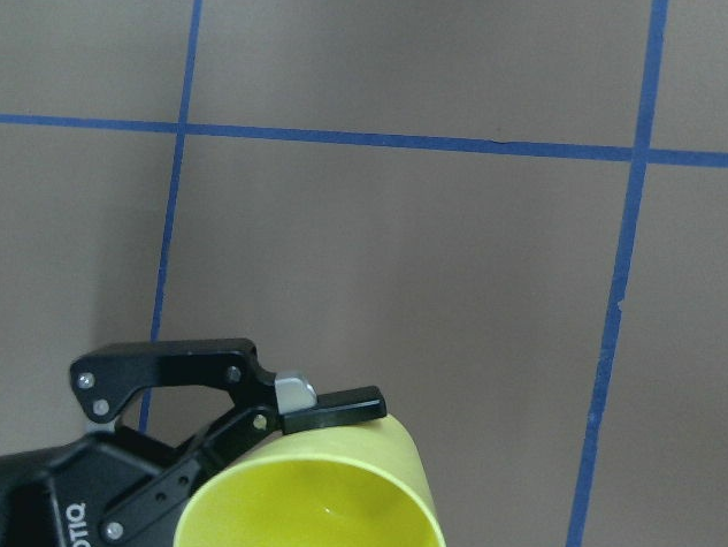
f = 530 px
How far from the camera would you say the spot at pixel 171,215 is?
approx. 49.3 cm

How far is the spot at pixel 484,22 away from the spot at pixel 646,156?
approx. 15.4 cm

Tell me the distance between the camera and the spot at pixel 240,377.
approx. 21.9 cm

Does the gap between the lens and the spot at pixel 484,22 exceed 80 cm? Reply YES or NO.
NO

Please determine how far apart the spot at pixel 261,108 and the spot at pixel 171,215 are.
approx. 13.0 cm

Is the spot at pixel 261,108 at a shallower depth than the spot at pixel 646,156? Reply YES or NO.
NO

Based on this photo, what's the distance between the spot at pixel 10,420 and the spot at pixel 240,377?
approx. 50.0 cm

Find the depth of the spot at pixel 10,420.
approx. 57.4 cm

